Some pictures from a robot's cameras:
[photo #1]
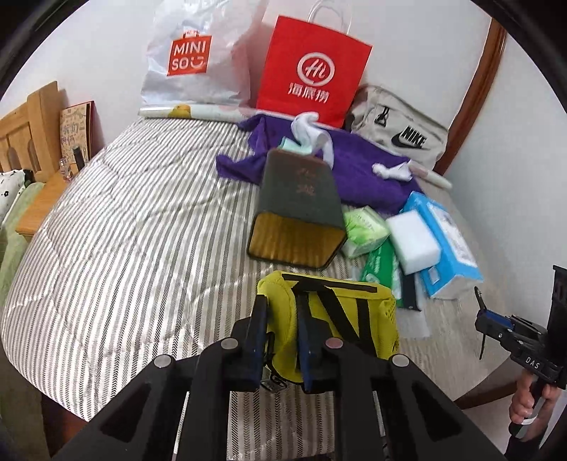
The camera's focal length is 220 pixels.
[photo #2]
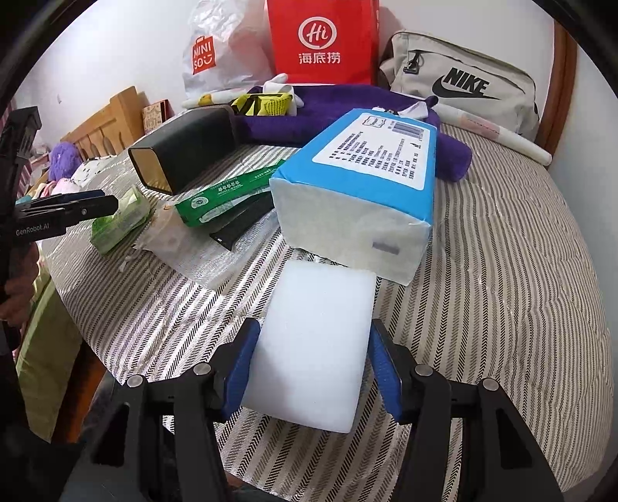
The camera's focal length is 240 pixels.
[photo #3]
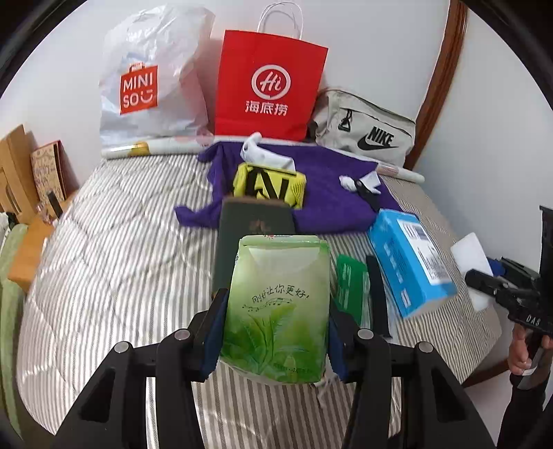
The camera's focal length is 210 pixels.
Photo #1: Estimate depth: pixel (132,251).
That's 17.6 centimeters.
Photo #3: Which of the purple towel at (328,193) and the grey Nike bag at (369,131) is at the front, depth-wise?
The purple towel is the nearer one.
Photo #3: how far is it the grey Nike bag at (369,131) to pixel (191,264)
That's roughly 51.7 centimeters.
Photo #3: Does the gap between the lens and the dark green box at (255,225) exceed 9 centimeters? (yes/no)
Yes.
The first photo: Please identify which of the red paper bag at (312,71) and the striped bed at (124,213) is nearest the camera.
The striped bed is nearer.
